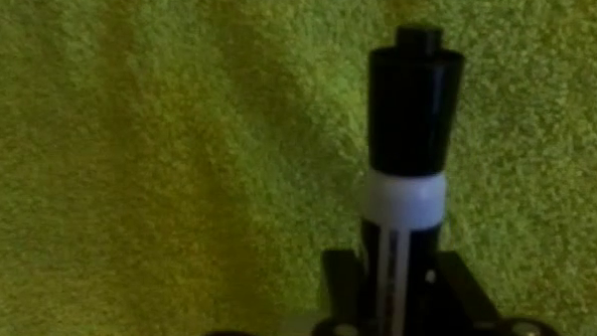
**Question:** Tell which is farther away: the point at column 7, row 163 or the point at column 486, row 254.
**Answer:** the point at column 7, row 163

**Question:** the point at column 118, row 78 vs the point at column 484, row 329, which is further away
**Answer:** the point at column 118, row 78

**Question:** Is the point at column 341, row 219 at less than 3.9 inches from the camera? (yes/no)
**Answer:** no

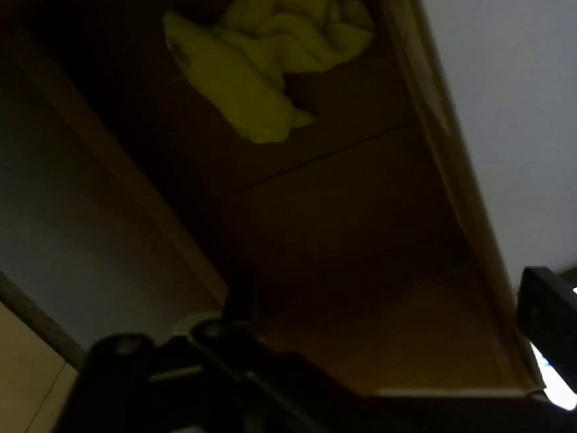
**Question:** Tell which is farther away: the point at column 456, row 420 or the point at column 303, row 97.
**Answer:** the point at column 303, row 97

**Question:** the point at column 458, row 226 vs the point at column 134, row 204, which is further away
**Answer:** the point at column 458, row 226

**Question:** Is the point at column 407, row 122 at less than 40 inches from the camera? (yes/no)
**Answer:** yes

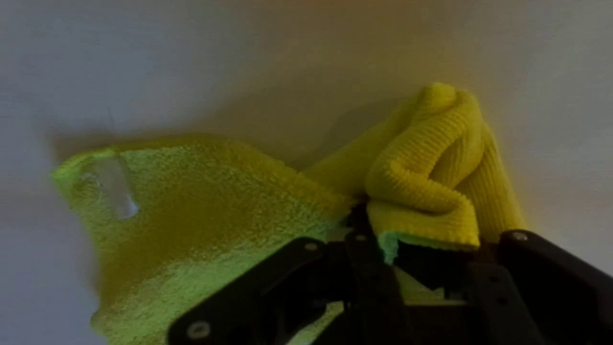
**Question:** the point at column 305, row 142 vs the point at column 93, row 186, which is further away
**Answer:** the point at column 93, row 186

**Question:** Is the point at column 117, row 192 at less than 5 inches from the camera? (yes/no)
**Answer:** no

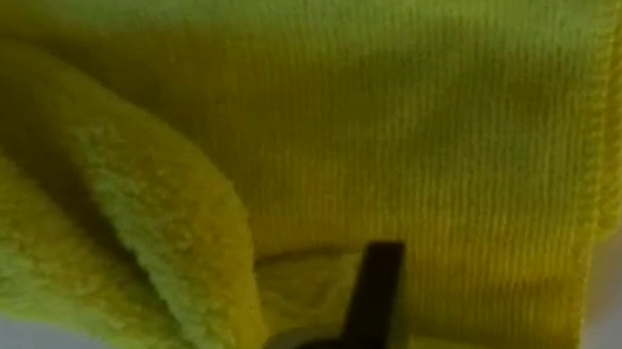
**Question:** Is the point at column 500, row 246 at less than 4 inches from the camera? (yes/no)
**Answer:** no

